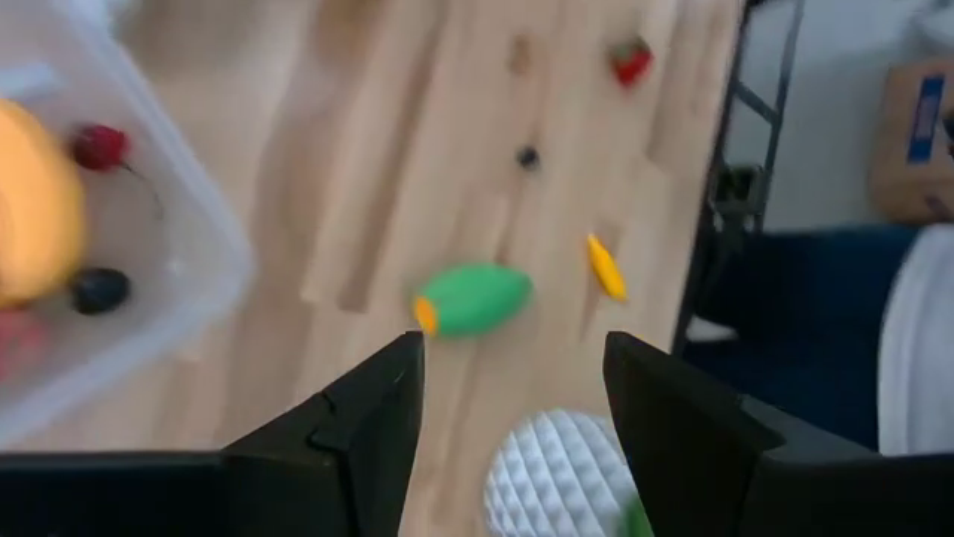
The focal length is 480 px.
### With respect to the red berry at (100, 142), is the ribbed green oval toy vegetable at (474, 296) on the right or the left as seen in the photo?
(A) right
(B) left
(A)

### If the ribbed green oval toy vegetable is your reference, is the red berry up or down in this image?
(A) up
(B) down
(A)

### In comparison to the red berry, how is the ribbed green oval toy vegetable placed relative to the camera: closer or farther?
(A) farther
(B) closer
(A)

